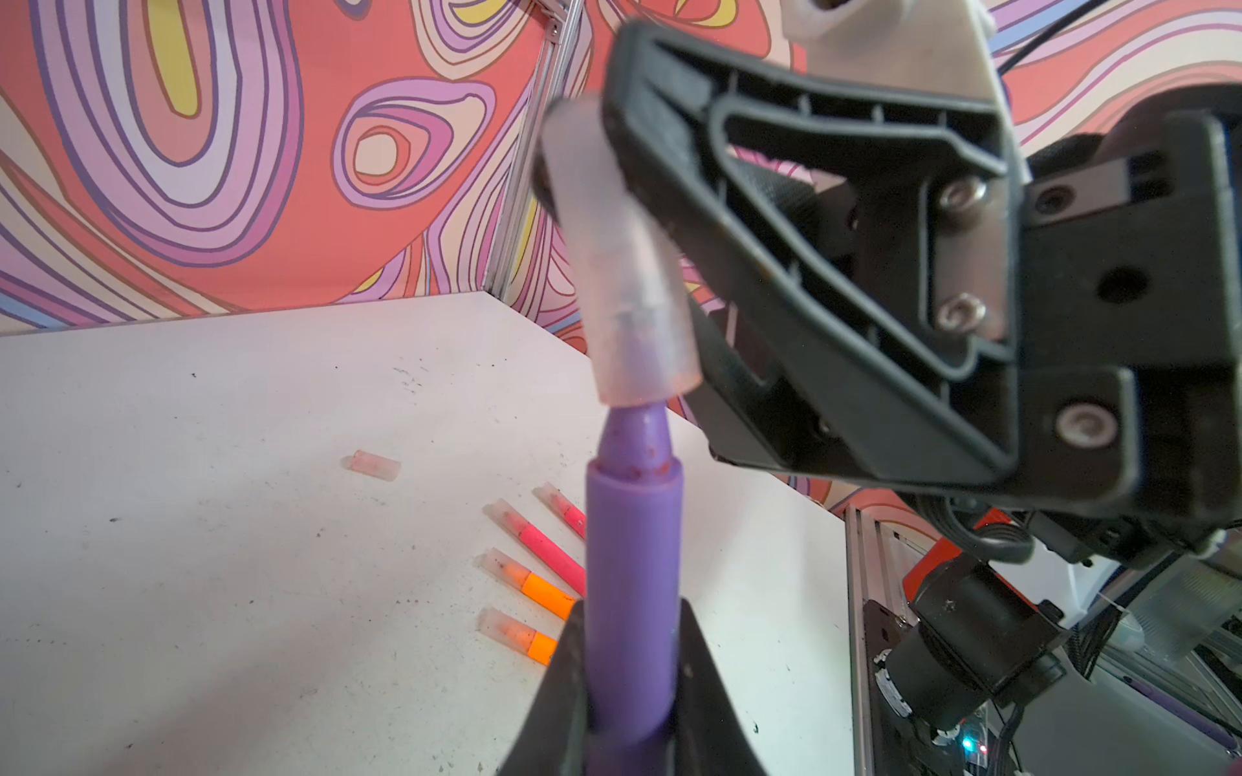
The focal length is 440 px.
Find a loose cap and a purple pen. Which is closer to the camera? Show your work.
Loose cap: pixel (373, 463), depth ≈ 37.0 cm
Purple pen: pixel (632, 570), depth ≈ 6.1 cm
Depths: 6.1 < 37.0
Closer: purple pen
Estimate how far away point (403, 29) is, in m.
0.529
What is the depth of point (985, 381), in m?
0.074
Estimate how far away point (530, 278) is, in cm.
84.5
